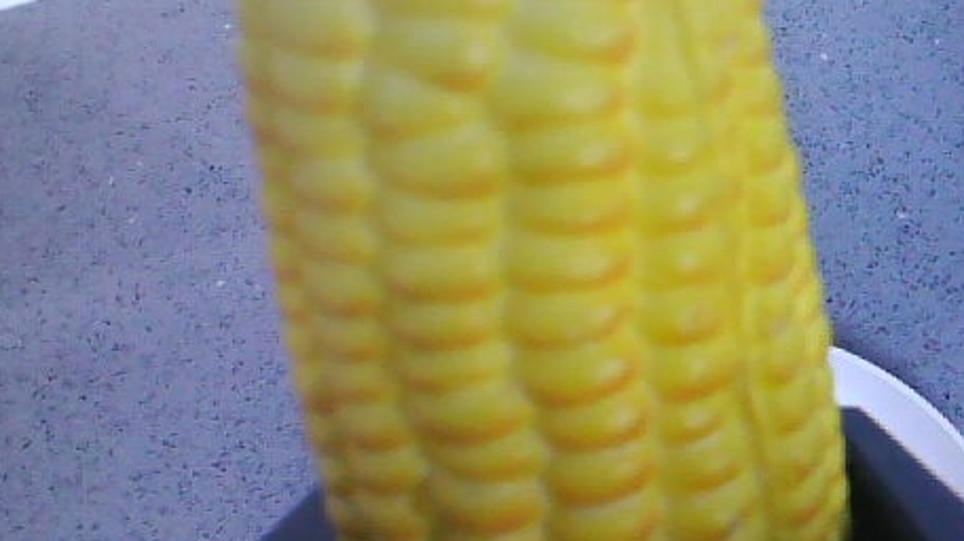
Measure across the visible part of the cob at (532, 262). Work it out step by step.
Real size ~ 4.5 cm
Opposite edges: (281, 303), (807, 219)
Apparent size = sqrt((807 - 281)**2 + (303 - 219)**2) = 533 px
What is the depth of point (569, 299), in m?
0.078
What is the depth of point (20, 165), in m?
0.494
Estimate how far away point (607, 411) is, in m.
0.081
